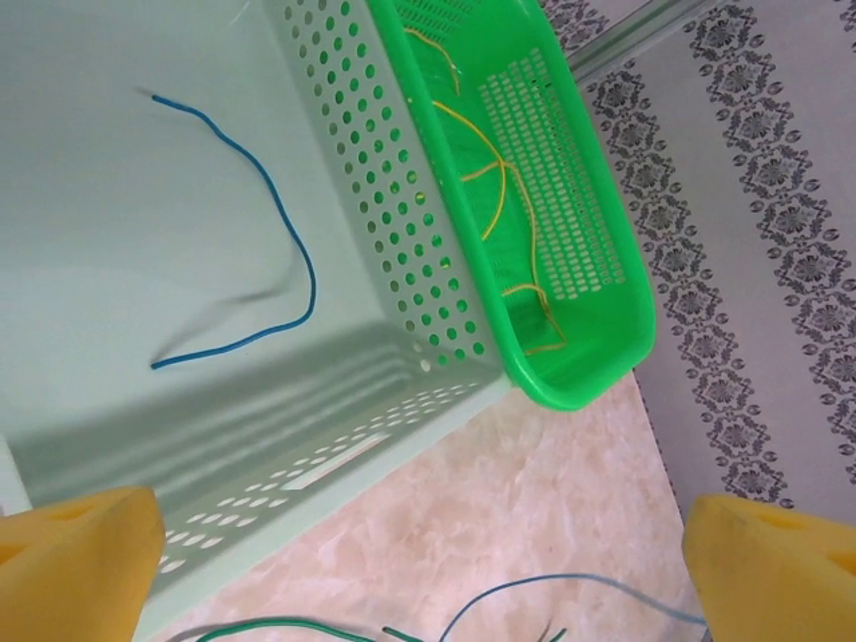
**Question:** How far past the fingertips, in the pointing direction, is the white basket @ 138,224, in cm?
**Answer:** 19.5 centimeters forward.

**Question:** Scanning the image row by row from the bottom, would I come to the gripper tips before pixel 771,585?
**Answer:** No.

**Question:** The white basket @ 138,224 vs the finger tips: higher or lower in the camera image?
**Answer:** In the camera image, the white basket @ 138,224 appears higher than the finger tips.

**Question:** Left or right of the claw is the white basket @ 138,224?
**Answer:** Left, I think.

